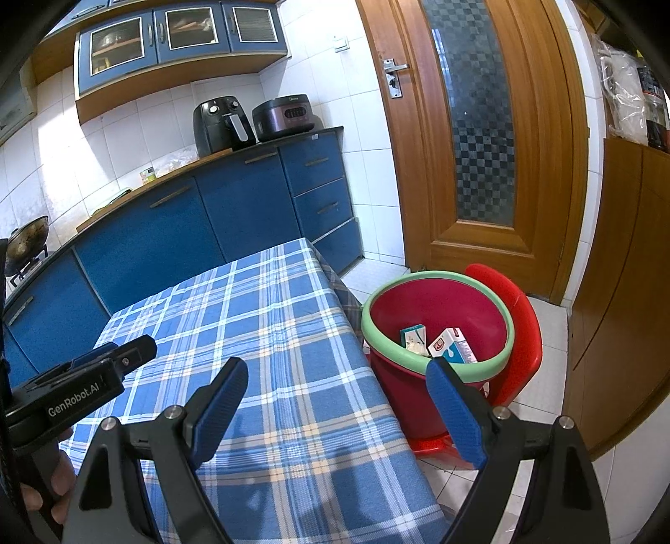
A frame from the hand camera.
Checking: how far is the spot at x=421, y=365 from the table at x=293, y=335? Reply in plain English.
Estimated: 156 millimetres.
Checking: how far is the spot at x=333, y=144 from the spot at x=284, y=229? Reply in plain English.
Estimated: 515 millimetres.
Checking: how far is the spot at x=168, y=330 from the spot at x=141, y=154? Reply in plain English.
Estimated: 1071 millimetres.
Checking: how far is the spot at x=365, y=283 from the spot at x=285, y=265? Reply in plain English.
Estimated: 908 millimetres.
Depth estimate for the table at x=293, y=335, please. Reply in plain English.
About 307 millimetres from the camera.
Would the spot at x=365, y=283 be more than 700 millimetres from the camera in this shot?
Yes.
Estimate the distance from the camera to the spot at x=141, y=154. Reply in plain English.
Close to 836 millimetres.
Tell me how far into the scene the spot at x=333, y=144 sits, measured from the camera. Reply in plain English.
1130 millimetres from the camera.
